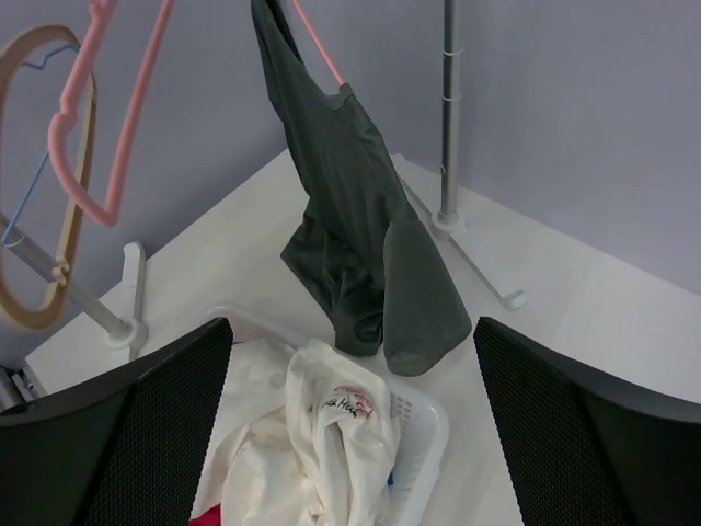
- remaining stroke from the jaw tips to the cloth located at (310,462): 1.6in.
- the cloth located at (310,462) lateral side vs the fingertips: Left.
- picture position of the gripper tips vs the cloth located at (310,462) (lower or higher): Higher.
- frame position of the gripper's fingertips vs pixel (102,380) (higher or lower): Higher.
